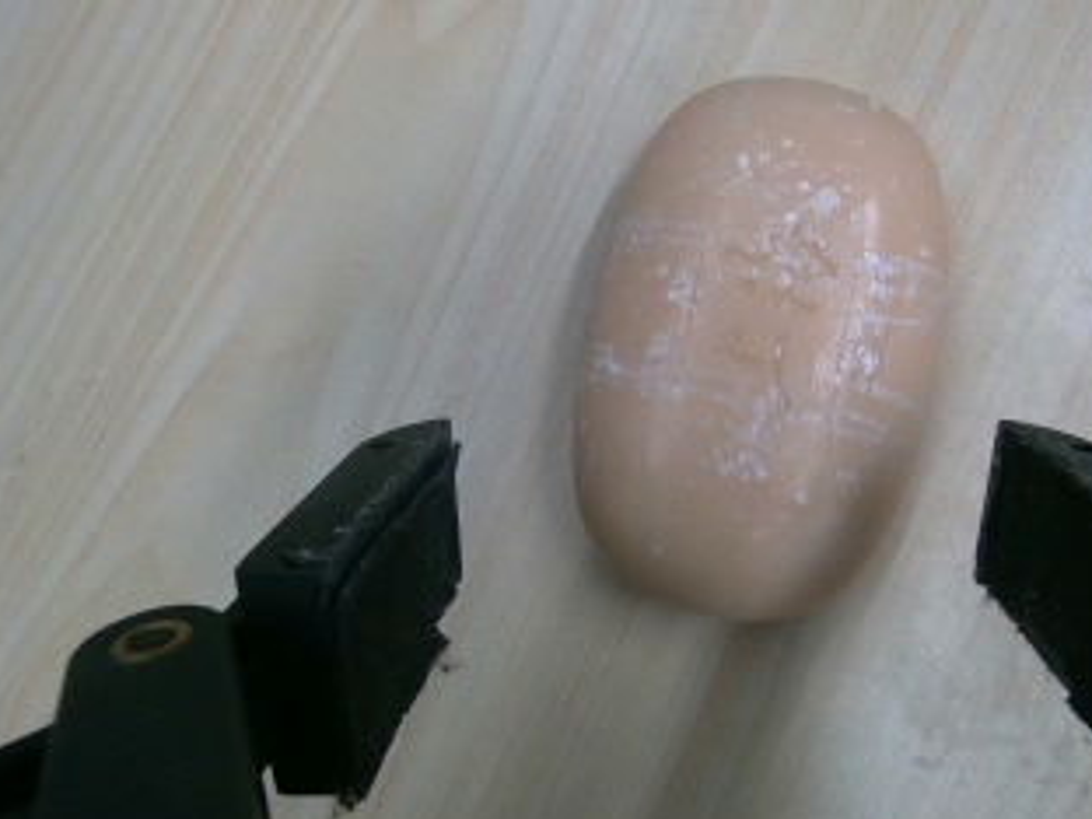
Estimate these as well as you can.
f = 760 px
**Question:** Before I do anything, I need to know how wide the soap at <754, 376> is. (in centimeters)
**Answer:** Approximately 5.6 cm.

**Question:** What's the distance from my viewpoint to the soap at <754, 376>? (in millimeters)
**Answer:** The camera is 115 mm from the soap at <754, 376>.

